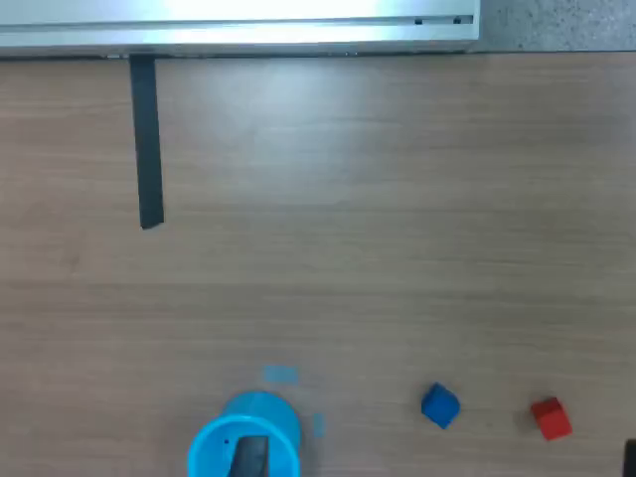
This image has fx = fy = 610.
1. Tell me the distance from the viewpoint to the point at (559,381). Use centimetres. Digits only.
56.8
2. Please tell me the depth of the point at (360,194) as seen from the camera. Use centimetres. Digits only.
55.8
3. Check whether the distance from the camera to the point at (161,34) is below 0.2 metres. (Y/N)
N
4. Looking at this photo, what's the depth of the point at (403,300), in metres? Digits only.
0.570
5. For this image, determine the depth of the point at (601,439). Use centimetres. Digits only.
57.3
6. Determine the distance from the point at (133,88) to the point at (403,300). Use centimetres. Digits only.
31.8
